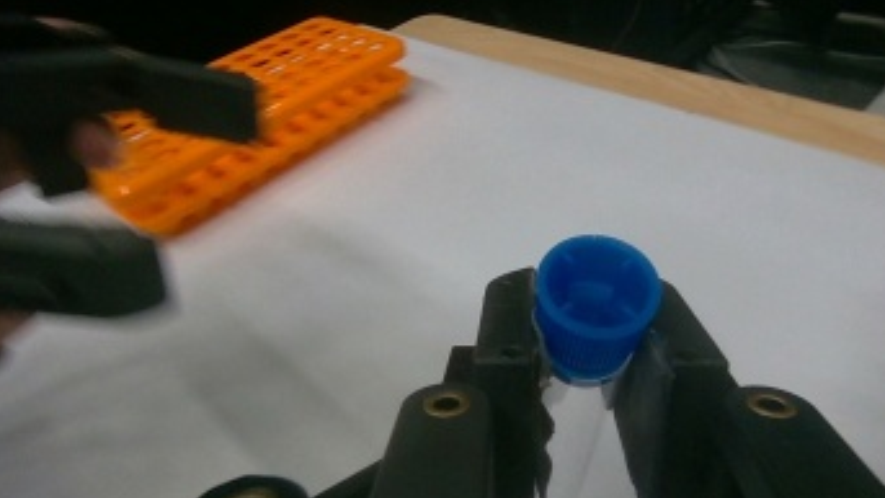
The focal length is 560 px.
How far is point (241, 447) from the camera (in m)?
0.256
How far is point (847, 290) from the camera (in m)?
0.283
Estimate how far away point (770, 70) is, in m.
1.703
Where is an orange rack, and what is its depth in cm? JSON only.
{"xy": [326, 76], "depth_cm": 41.6}
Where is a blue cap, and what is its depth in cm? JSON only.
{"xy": [599, 285], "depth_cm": 8.8}
